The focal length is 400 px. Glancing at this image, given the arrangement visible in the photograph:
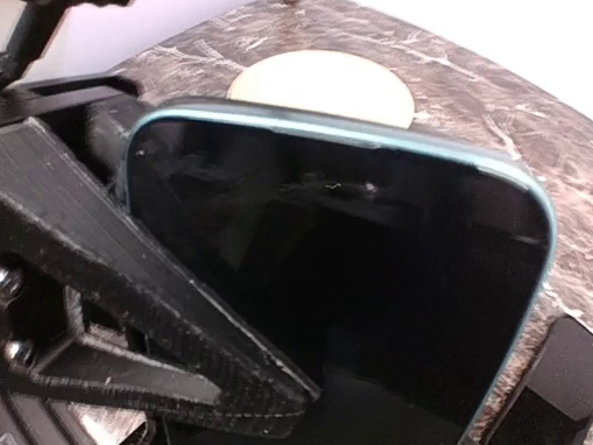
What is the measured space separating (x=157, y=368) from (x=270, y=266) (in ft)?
0.11

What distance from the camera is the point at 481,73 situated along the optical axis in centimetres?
53.0

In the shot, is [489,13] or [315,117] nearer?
[315,117]

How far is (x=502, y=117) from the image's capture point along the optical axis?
0.46 meters

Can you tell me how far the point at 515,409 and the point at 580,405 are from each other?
0.07 meters

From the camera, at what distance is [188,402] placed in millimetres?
68

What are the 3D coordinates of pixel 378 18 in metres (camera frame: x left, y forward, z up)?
(-0.141, 0.625, 0.357)

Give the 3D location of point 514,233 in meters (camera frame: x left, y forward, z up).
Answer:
(-0.032, 0.052, -0.001)

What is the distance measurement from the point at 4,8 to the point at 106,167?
20.05 inches

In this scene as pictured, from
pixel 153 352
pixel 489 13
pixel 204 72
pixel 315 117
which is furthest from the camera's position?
pixel 489 13

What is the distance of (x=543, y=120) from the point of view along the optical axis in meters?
0.47

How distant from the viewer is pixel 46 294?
6.9cm

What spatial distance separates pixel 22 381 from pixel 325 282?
7.1 centimetres

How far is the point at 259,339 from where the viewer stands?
0.215 ft

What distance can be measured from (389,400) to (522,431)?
0.819ft

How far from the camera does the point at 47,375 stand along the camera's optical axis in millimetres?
70

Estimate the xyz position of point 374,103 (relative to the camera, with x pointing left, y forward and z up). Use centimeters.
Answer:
(-8.9, 44.0, 13.8)

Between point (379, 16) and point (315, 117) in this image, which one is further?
point (379, 16)

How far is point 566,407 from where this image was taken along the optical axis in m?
0.24

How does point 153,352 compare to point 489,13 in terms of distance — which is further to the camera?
point 489,13

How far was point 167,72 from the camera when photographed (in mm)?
497

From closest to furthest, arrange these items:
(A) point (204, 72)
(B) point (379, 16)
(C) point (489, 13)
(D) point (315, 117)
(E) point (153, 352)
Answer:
(D) point (315, 117) < (E) point (153, 352) < (A) point (204, 72) < (C) point (489, 13) < (B) point (379, 16)
